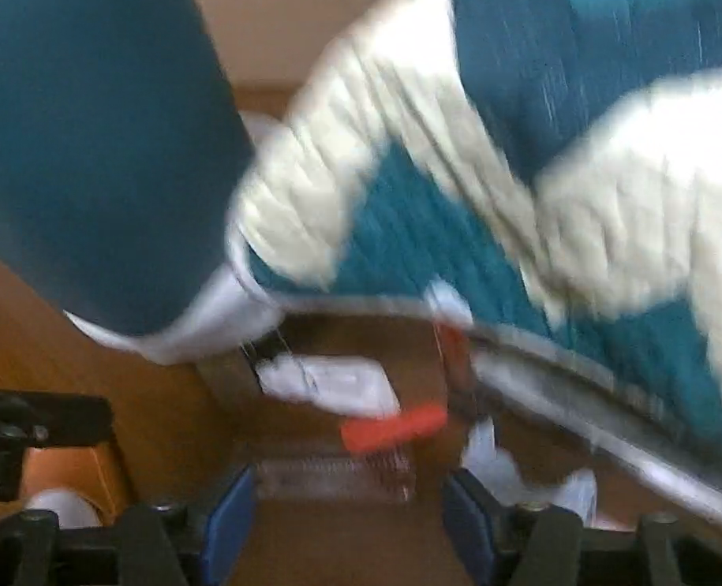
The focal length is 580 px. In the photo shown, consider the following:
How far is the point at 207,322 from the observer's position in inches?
18.15

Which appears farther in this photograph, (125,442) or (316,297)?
(125,442)

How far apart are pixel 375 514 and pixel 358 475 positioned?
1.63 inches

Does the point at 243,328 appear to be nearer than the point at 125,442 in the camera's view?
Yes

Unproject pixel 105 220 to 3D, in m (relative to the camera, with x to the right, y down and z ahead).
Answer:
(-0.165, -0.049, 0.355)

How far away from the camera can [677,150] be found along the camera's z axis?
0.172m

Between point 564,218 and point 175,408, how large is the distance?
50.8cm

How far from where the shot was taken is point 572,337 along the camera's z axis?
0.306 meters

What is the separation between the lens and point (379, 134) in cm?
26.1

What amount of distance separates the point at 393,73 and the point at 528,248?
0.100 meters

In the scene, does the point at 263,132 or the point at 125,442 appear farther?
the point at 125,442

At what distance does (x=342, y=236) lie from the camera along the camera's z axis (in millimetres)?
313

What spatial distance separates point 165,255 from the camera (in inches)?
16.10

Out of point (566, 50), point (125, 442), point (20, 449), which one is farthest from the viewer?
point (125, 442)

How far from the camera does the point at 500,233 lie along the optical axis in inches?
10.91

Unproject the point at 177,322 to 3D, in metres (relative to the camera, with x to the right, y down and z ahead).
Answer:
(-0.147, 0.022, 0.454)

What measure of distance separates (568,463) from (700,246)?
1.150 ft

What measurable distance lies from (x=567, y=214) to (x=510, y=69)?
0.060 metres

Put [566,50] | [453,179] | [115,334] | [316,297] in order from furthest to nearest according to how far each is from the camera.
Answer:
[115,334]
[316,297]
[453,179]
[566,50]

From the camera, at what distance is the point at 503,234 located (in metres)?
0.273

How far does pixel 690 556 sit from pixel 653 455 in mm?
343

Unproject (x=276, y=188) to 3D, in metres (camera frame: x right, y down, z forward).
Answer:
(-0.043, -0.054, 0.300)

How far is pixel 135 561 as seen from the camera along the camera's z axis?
0.072 meters
